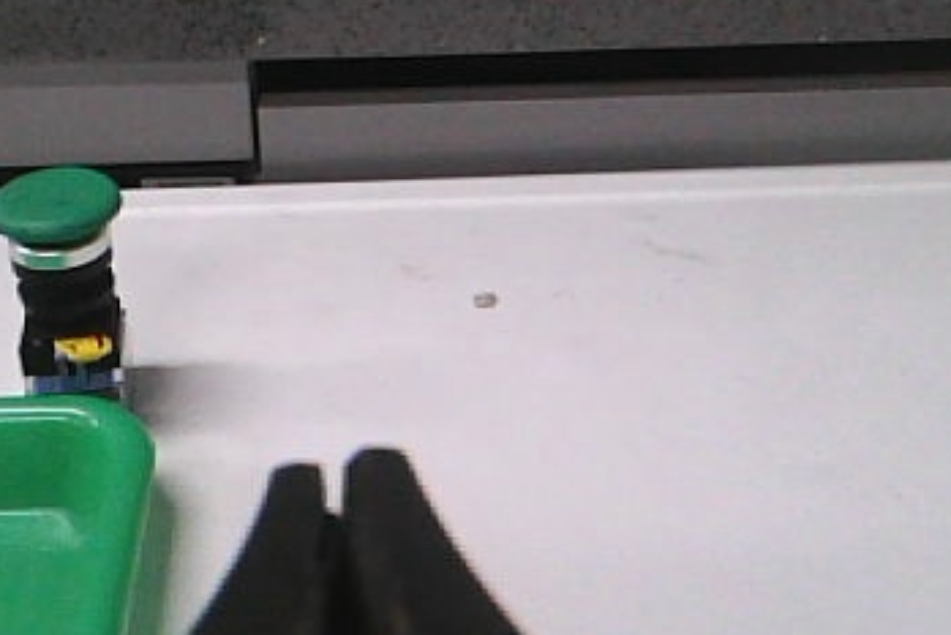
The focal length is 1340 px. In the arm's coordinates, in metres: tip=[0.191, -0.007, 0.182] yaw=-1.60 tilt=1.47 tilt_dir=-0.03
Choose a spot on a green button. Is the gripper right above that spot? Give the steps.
Green button: pixel (53, 208)
Spot straight below the gripper: below the picture
Error right in the picture ≈ -0.087 m
Error up in the picture ≈ 0.256 m
Picture right, in the arm's axes = (cos(yaw), sin(yaw)) = (cos(-1.60), sin(-1.60)) = (-0.029, -1.000)
Picture up, in the arm's axes = (-sin(yaw), cos(yaw)) = (1.000, -0.029)
Move = error right × picture right + error up × picture up = -0.087 × (-0.029, -1.000) + 0.256 × (1.000, -0.029) = (0.259, 0.080) m
Goal = tip + move = (0.191, -0.007) + (0.259, 0.080) = (0.450, 0.073) m
Length of the move = √(0.259² + 0.080²) = 0.271 m
Lined up (within 0.02 m)? 0.271 ≥ 0.02, so no
